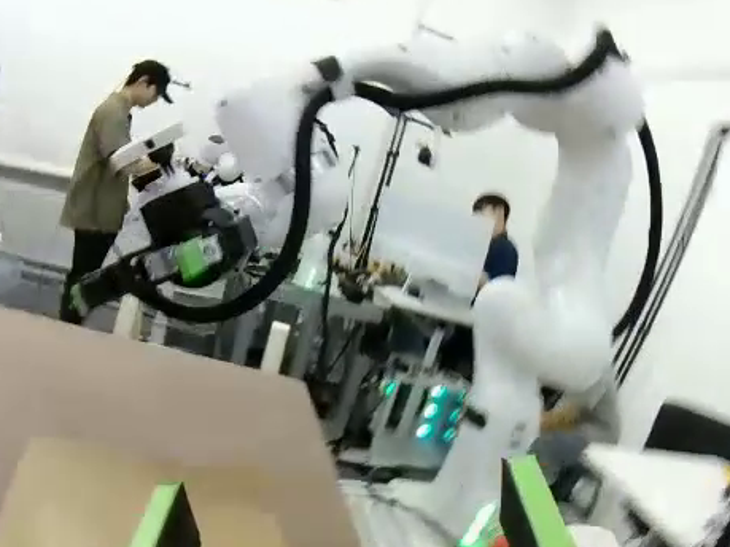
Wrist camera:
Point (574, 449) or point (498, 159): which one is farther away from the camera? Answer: point (498, 159)
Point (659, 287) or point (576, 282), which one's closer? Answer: point (576, 282)
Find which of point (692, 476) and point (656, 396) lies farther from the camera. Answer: point (656, 396)
